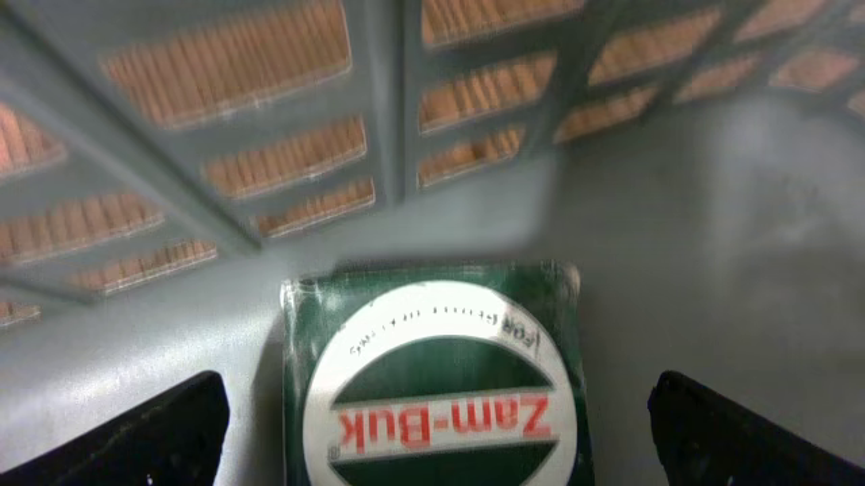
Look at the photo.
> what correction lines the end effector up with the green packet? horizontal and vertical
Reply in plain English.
The in-plane displacement between the gripper axis and the green packet amounts to 0.0 inches right and 0.3 inches up.
